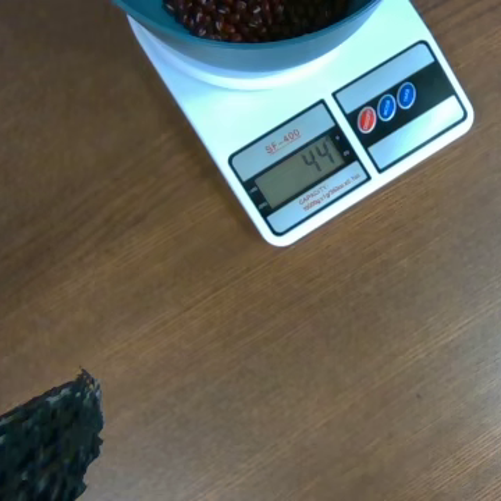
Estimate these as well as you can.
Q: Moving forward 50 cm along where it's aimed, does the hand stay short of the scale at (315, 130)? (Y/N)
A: N.
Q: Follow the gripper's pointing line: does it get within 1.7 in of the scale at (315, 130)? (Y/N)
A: Y.
